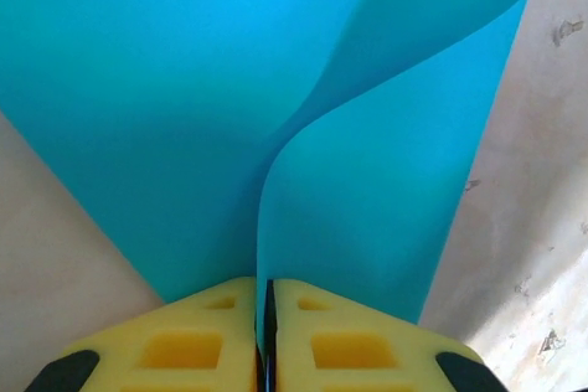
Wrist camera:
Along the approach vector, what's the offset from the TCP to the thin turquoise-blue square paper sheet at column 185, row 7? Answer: 0.2 in.
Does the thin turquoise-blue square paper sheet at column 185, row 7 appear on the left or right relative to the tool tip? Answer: Left.
